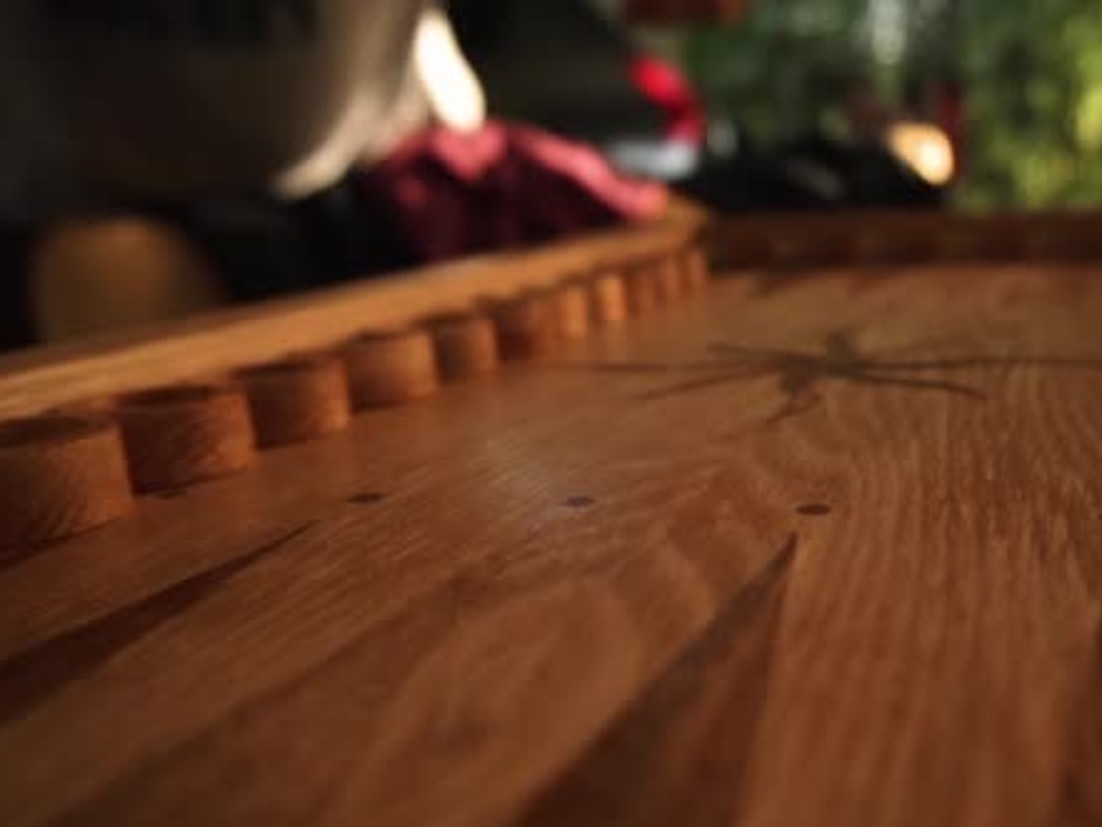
Estimate the distance from the camera to the red fabric at (503, 188).

1.44 metres

